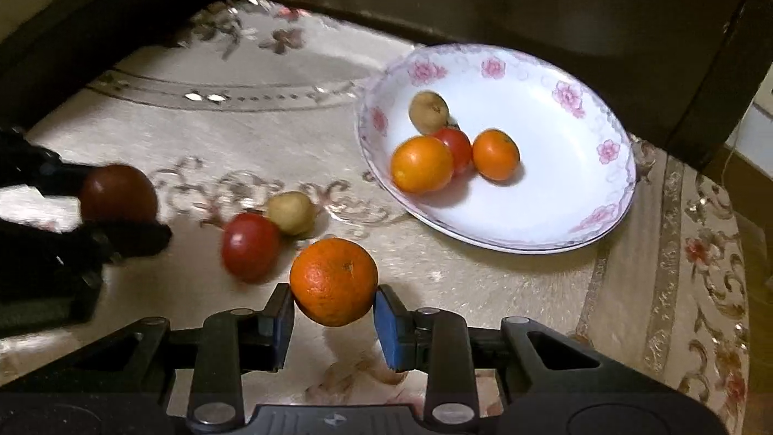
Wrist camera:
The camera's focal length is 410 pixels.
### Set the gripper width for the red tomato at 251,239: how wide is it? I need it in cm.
2.9 cm.

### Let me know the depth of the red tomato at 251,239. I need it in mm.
200 mm.

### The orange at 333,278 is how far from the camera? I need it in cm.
13.2 cm.

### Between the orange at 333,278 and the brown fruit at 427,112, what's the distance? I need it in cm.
15.2 cm.

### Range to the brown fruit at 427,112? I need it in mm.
247 mm.

